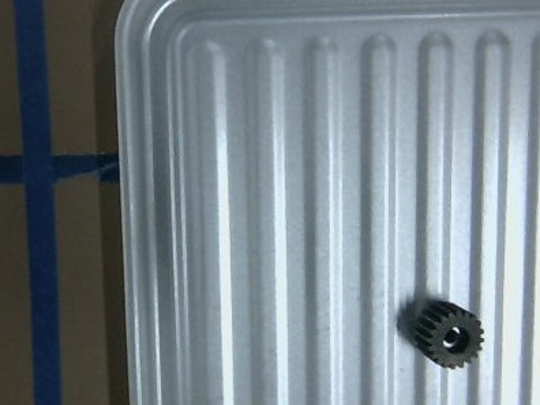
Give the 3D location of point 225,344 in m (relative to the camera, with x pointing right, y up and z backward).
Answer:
(-0.016, -0.051, -0.228)

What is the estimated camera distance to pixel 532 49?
23.1 cm

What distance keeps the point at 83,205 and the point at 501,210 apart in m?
0.149

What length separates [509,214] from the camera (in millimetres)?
237

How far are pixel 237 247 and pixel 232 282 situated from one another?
13mm

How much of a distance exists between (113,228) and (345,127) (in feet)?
0.291

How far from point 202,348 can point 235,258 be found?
35 millimetres

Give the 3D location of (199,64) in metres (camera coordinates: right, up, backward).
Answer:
(-0.024, 0.047, -0.216)

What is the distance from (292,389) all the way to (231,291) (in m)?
0.043

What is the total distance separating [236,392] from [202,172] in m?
0.081

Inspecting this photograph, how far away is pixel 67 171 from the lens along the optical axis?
215 mm

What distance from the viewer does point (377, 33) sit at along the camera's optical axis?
22.3cm

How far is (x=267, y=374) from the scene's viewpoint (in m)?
0.231

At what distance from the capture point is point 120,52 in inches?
7.98

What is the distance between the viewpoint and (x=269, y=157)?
22.3 centimetres

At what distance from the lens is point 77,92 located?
0.213 metres

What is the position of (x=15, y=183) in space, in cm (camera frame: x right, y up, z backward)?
(-8.8, 0.7, -21.3)

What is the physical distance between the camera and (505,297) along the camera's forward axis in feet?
0.788
